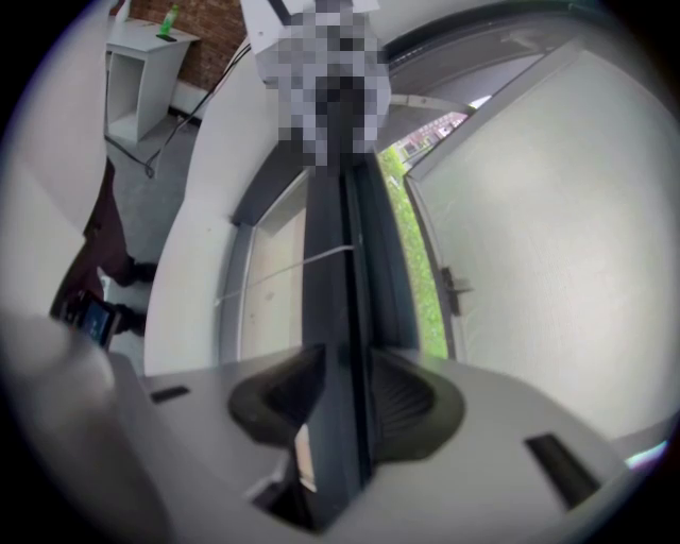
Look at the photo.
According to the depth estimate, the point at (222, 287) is 0.630 meters from the camera.
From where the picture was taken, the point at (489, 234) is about 0.285 meters away.
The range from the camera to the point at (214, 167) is 0.439 meters.
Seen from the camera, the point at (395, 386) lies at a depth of 0.071 meters.
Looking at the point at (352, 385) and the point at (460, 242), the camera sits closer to the point at (352, 385).
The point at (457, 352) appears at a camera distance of 0.280 meters.
